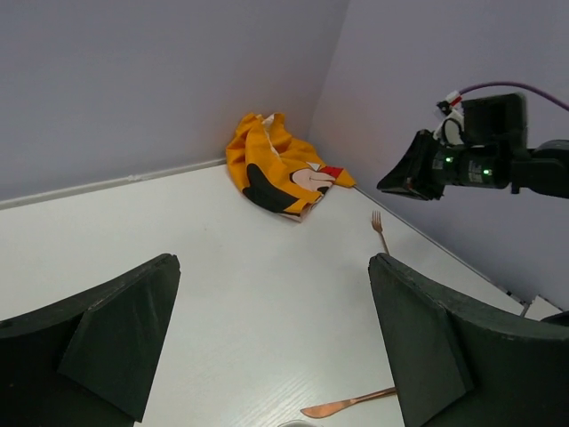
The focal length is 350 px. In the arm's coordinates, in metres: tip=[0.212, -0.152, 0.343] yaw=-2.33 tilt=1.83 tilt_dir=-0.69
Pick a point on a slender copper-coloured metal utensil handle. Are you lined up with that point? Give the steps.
Slender copper-coloured metal utensil handle: pixel (326, 409)
Where the gripper would land if lowered vertically: below the picture
Offset right in the picture: about 0.141 m
Offset up in the picture: about 0.106 m
Picture right, in the arm's axes = (cos(yaw), sin(yaw)) = (cos(-2.33), sin(-2.33)) = (-0.688, -0.725)
Picture up, in the arm's axes = (-sin(yaw), cos(yaw)) = (0.725, -0.688)
Move = offset right * picture right + offset up * picture up = 0.141 * (-0.688, -0.725) + 0.106 * (0.725, -0.688) = (-0.020, -0.175) m
New position = tip + move = (0.212, -0.152) + (-0.020, -0.175) = (0.192, -0.327) m
Distance to move = sqrt((-0.020)^2 + (-0.175)^2) = 0.176 m
Lined up (within 0.02 m)? 0.176 >= 0.02, so no
